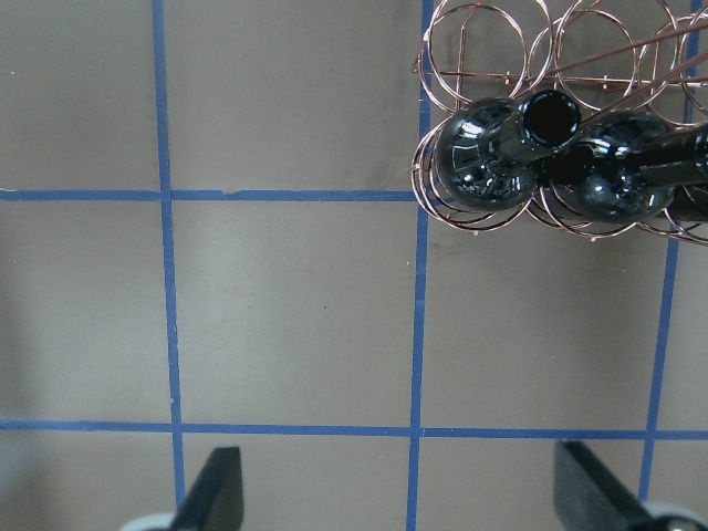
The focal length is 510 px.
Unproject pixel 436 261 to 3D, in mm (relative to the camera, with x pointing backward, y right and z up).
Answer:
(-490, 73, 0)

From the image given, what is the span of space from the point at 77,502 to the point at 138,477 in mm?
76

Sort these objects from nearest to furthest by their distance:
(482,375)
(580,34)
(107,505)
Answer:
(580,34) → (482,375) → (107,505)

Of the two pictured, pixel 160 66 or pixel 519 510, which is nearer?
pixel 160 66

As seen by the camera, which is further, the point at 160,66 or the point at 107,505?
the point at 107,505

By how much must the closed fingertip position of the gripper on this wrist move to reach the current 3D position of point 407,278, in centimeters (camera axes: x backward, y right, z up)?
(-33.4, 3.4, 4.4)

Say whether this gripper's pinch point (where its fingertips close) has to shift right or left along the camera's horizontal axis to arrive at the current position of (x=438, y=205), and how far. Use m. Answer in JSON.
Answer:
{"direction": "right", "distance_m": 0.059}

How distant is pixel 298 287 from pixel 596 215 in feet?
0.916

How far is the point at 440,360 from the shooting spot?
1.661 ft

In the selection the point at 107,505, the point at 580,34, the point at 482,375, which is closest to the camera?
the point at 580,34

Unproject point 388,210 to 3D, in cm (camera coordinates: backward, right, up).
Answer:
(-48.3, 2.7, 4.9)

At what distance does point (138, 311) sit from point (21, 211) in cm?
14.6

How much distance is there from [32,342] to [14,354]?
24 millimetres

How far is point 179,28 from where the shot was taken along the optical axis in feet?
1.510

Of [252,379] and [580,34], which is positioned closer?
[580,34]

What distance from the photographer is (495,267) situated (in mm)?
489

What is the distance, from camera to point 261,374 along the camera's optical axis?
51.4cm

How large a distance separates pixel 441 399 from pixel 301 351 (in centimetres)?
14.9

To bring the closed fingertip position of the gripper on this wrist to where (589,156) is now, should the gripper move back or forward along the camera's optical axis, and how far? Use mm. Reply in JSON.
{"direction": "forward", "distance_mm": 151}

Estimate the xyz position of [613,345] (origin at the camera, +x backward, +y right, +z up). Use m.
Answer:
(-0.499, 0.247, -0.082)

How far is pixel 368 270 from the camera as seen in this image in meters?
0.493

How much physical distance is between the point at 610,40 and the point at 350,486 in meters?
0.496

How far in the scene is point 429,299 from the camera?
0.496m

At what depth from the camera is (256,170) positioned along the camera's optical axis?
48.0 centimetres

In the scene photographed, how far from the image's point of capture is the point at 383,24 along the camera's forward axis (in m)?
0.456

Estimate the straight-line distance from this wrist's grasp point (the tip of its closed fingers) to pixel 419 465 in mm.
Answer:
399

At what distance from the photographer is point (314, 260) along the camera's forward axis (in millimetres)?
493
